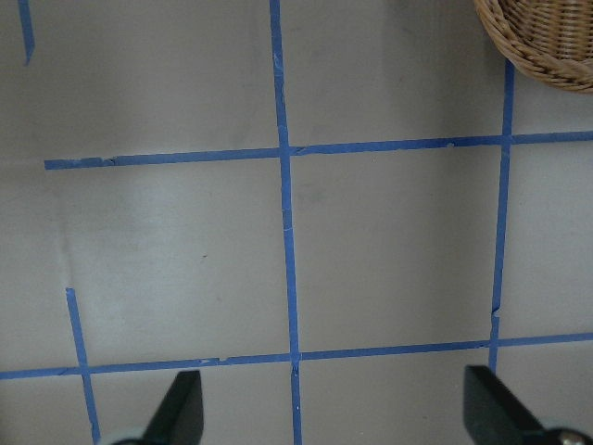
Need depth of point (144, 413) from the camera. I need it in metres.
Close to 0.516 metres.

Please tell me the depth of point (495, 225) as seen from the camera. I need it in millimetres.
Close to 478 millimetres.

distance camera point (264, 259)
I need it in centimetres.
47.7 centimetres.

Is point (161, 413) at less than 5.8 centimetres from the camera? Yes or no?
No

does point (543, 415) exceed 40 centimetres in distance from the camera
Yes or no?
Yes

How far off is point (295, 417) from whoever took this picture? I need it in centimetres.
It's about 52.5 centimetres away.

